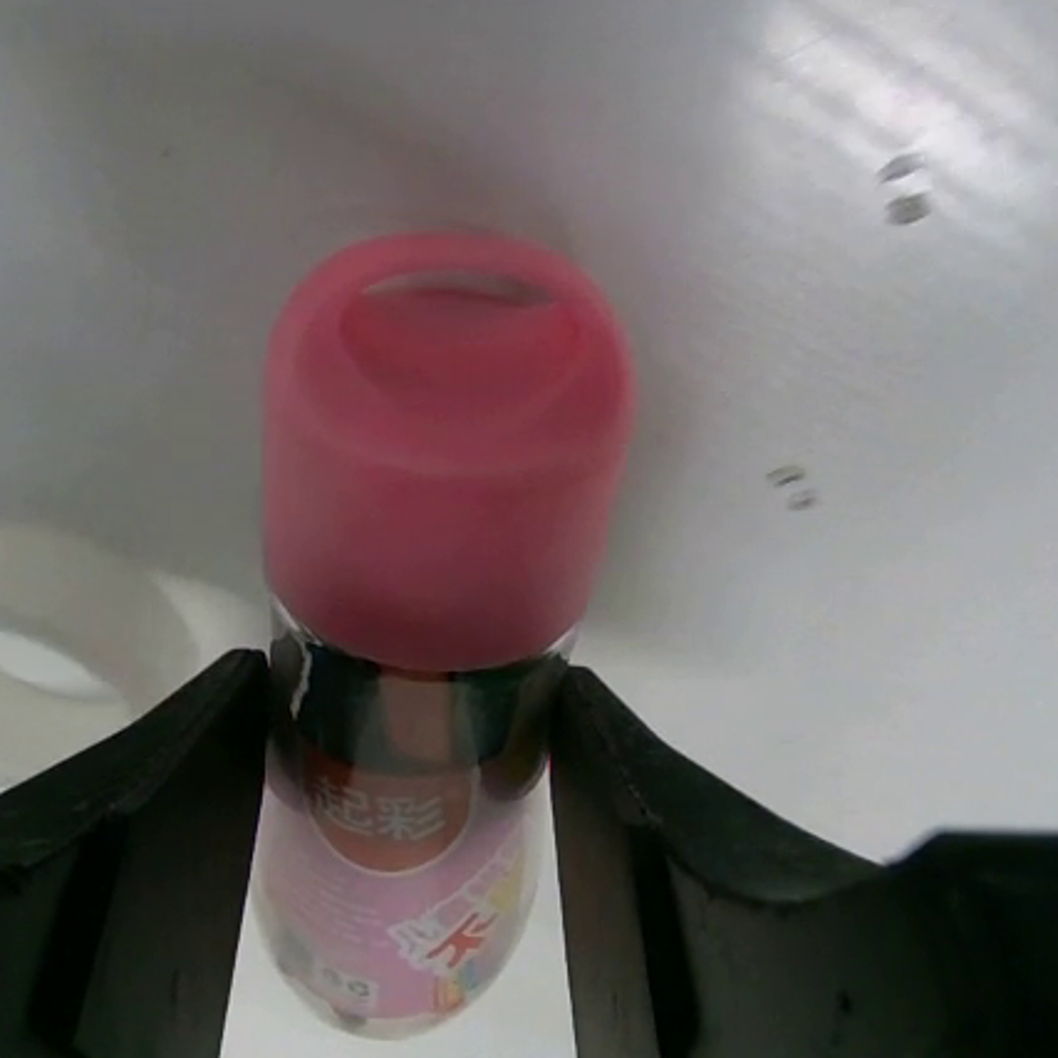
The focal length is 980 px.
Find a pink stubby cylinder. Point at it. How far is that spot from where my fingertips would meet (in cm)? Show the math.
Where the fingertips would meet: at (408, 680), depth ≈ 14.9 cm
Pink stubby cylinder: at (452, 387), depth ≈ 11.7 cm
Forward = object depth - fingertip depth = 11.7 - 14.9 = -3.2 cm
Right of the fingertips ≈ 0.6 cm
Down from the fingertips ≈ -3.9 cm
Distance = √(forward² + right² + down²) = √((-3.2)² + 0.6² + (-3.9)²) = 5.1 cm
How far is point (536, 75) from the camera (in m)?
0.108
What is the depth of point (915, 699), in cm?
16.6
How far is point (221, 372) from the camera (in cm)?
13.7
